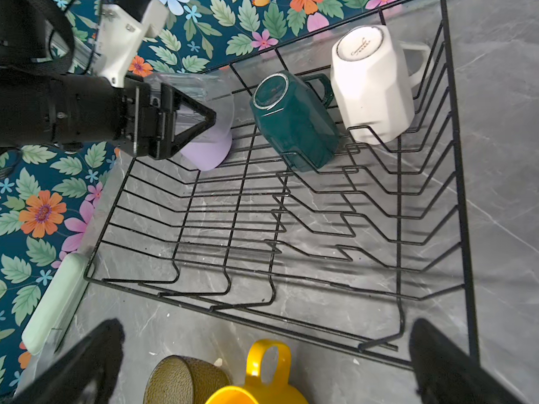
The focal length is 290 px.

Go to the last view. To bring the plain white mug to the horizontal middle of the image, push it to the left.
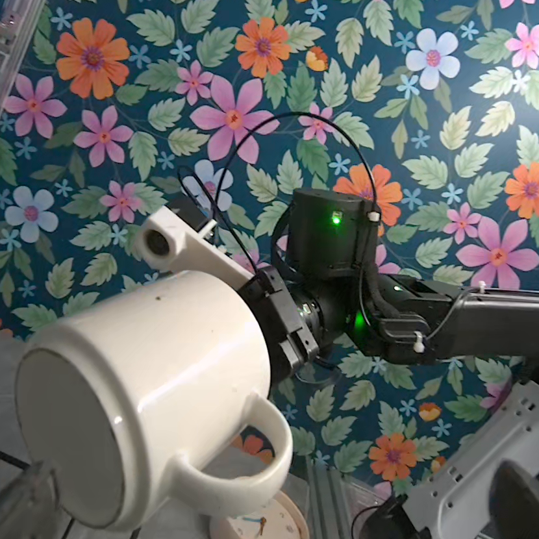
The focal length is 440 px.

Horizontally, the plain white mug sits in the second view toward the left.
